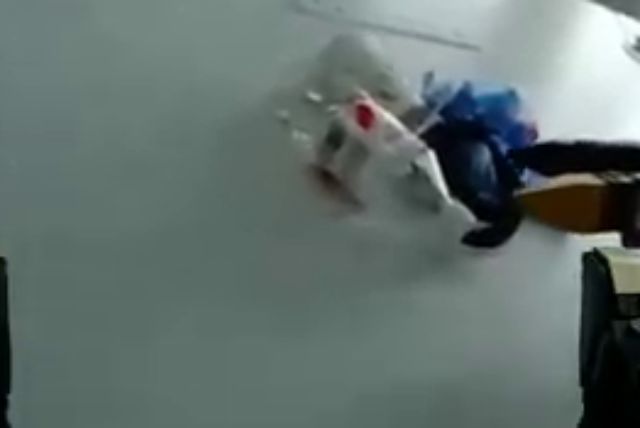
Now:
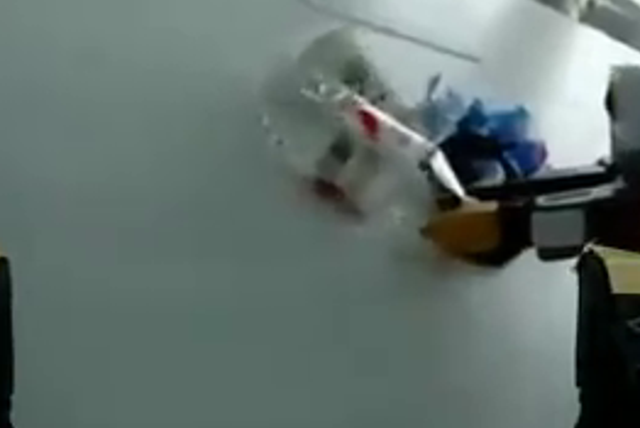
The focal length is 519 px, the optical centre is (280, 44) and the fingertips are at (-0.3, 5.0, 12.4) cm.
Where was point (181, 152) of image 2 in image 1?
[184, 168]
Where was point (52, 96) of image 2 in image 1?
[50, 122]
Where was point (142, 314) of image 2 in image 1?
[146, 323]
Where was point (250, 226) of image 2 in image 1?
[255, 236]
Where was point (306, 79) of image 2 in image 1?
[313, 84]
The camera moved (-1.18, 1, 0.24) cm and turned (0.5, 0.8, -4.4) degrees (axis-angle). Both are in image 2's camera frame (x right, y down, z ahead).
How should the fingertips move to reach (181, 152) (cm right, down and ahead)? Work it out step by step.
In image 1: (184, 168)
Lens distortion: too large to triangulate
Depth ≈ 31.4 cm
Right of the camera ≈ -6.1 cm
Down from the camera ≈ 6.7 cm
From the fingertips = (right, down, depth) - fingertips = (-6.1, 6.7, 31.4) - (-0.3, 5.0, 12.4) = (-5.8, 1.7, 19.0) cm
Would the fingertips close on that exact spot? no
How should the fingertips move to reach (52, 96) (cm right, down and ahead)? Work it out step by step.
In image 1: (50, 122)
Lens distortion: too large to triangulate
Depth ≈ 30.4 cm
Right of the camera ≈ -14.4 cm
Down from the camera ≈ 3.3 cm
From the fingertips = (right, down, depth) - fingertips = (-14.4, 3.3, 30.4) - (-0.3, 5.0, 12.4) = (-14.1, -1.7, 18.0) cm
Would the fingertips close on that exact spot? no
